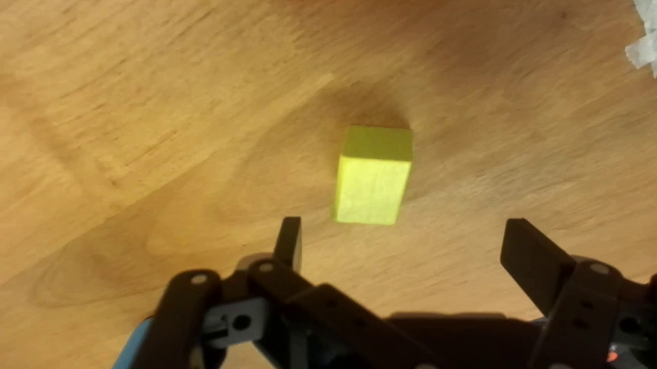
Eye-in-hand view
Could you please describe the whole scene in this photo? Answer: A yellow block sits on a wooden surface with visible grain, seen from above. The dark jaws of a gripper reach in from the bottom of the view, and a bit of whitish material shows at the upper right corner.
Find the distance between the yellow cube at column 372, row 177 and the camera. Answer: 153 mm.
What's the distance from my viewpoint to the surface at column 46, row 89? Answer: 156 mm.
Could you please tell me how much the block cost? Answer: I'm afraid I can't tell the block's price from this photo.
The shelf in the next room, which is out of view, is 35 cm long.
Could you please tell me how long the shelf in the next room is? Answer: The shelf in the next room is 35 cm long.
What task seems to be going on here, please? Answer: Picking up a block
